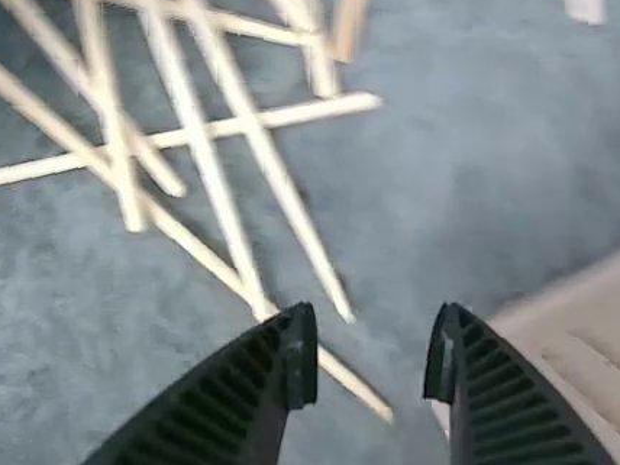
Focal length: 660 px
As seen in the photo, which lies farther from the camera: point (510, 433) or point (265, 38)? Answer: point (265, 38)
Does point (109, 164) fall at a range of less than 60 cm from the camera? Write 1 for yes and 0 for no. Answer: 1
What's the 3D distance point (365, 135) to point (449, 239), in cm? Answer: 5.8 cm
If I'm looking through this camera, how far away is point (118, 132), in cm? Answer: 24.5 cm
